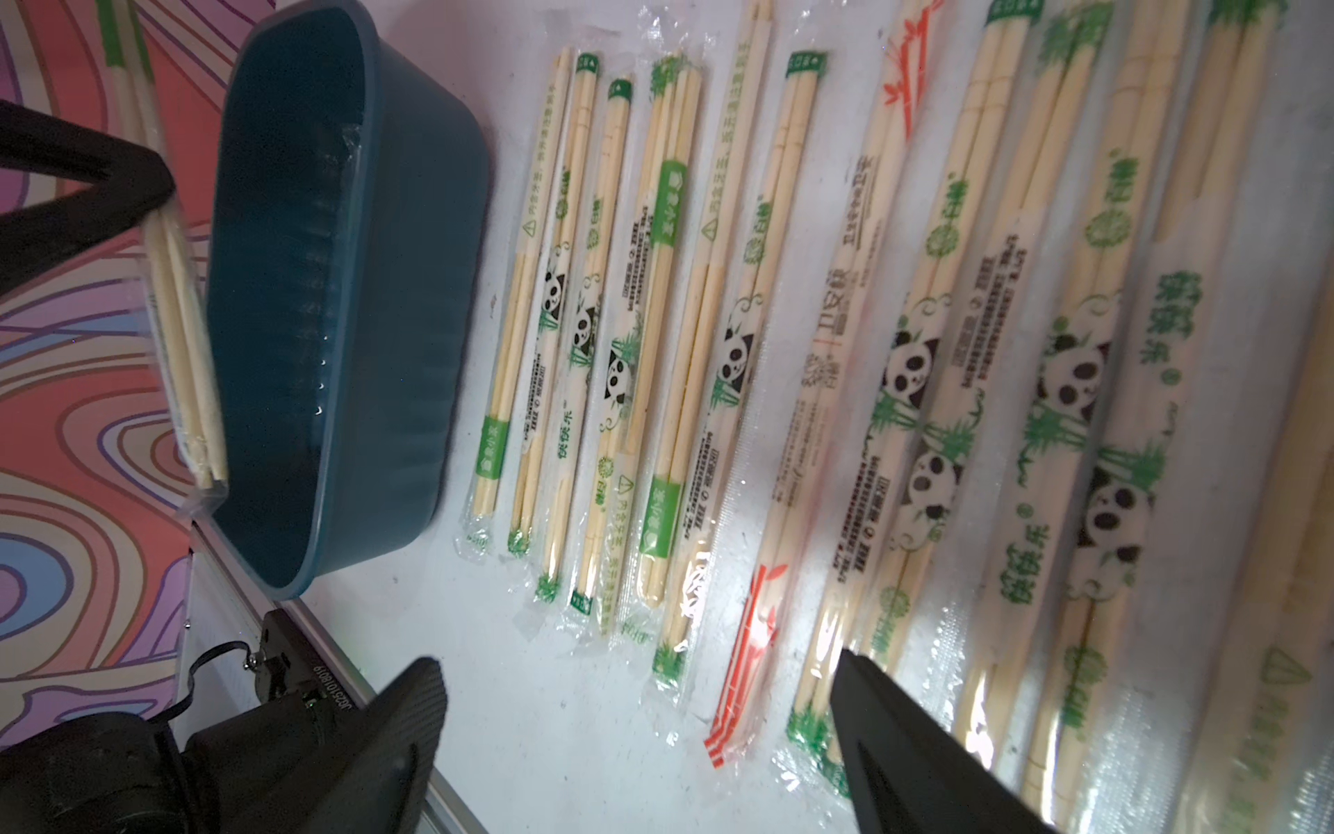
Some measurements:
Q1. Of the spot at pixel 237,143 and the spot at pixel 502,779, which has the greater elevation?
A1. The spot at pixel 237,143

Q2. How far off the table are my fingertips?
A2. Roughly 7.2 cm

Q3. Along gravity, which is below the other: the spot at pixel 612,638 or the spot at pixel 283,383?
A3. The spot at pixel 612,638

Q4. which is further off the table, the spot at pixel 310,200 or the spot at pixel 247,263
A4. The spot at pixel 247,263

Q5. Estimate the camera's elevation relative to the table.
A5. Roughly 15.3 cm

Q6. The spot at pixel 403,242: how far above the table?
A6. Roughly 4.3 cm

